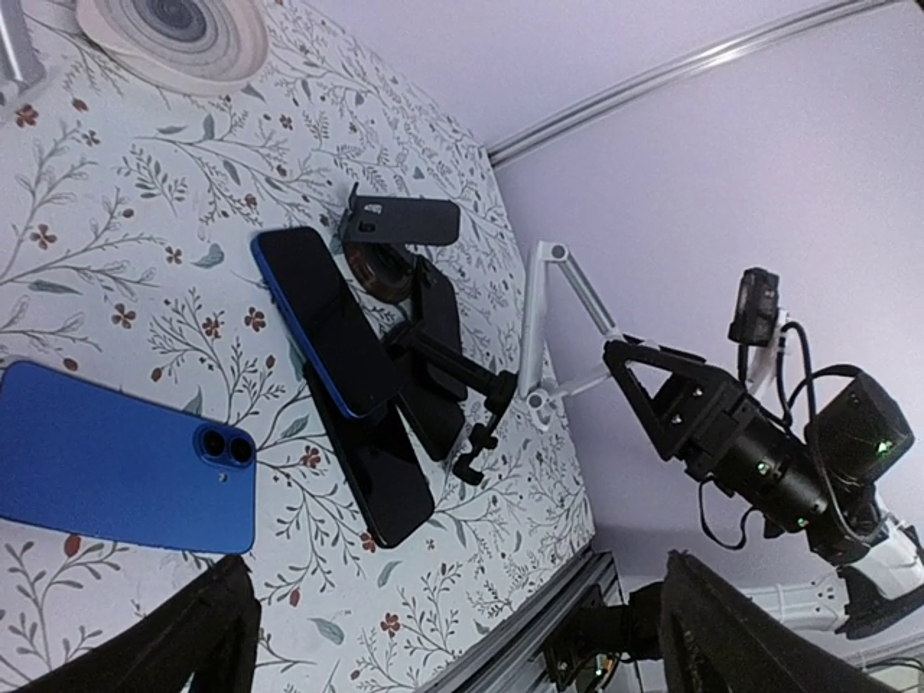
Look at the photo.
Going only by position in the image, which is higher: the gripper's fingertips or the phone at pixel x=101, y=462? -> The phone at pixel x=101, y=462 is higher in the image.
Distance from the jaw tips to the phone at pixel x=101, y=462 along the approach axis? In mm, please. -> Around 76 mm forward.
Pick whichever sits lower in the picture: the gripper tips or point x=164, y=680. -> In the picture, point x=164, y=680 appears lower than the gripper tips.
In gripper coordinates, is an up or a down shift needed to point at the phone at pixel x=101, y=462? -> The gripper should go down.
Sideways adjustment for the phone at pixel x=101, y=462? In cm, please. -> Roughly 16.4 cm to the left.
